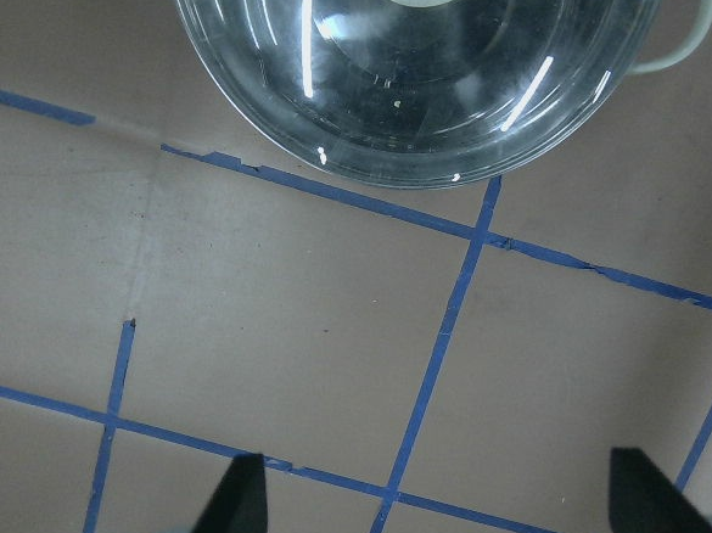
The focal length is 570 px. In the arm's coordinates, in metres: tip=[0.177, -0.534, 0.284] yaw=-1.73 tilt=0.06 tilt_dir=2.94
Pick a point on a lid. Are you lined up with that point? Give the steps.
Lid: at (404, 77)
Where the gripper would land: (408, 270)
Error right in the picture ≈ -0.002 m
Error up in the picture ≈ 0.140 m
Picture right, in the arm's axes = (cos(yaw), sin(yaw)) = (cos(-1.73), sin(-1.73)) = (-0.159, -0.987)
Picture up, in the arm's axes = (-sin(yaw), cos(yaw)) = (0.987, -0.159)
Move = error right × picture right + error up × picture up = -0.002 × (-0.159, -0.987) + 0.140 × (0.987, -0.159) = (0.138, -0.020) m
Goal = tip + move = (0.177, -0.534) + (0.138, -0.020) = (0.315, -0.554) m
Length of the move = √(0.138² + (-0.020)²) = 0.139 m
Lined up (within 0.02 m)? 0.139 ≥ 0.02, so no
